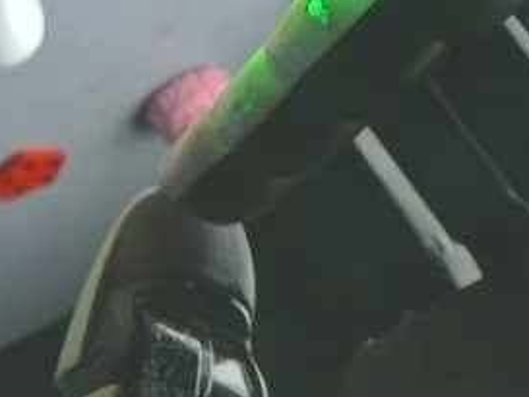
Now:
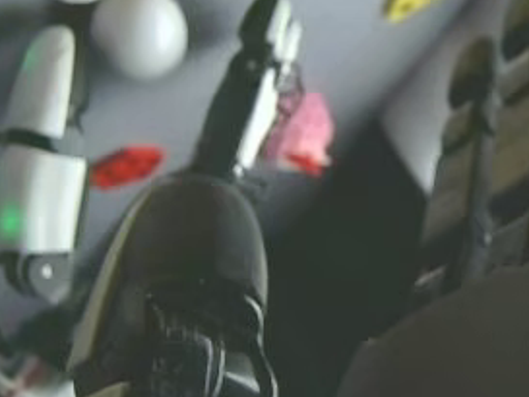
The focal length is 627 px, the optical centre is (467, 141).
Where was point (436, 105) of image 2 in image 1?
hidden
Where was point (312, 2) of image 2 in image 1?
out of view
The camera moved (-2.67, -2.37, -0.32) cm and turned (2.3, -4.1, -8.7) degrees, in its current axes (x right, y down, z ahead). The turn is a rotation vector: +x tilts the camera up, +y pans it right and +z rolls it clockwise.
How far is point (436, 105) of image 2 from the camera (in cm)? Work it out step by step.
In image 1: hidden, so can't triangulate
Estimated depth ≈ 56.5 cm
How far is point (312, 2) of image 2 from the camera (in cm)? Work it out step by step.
In image 1: out of view, so can't triangulate
Estimated depth ≈ 38.3 cm
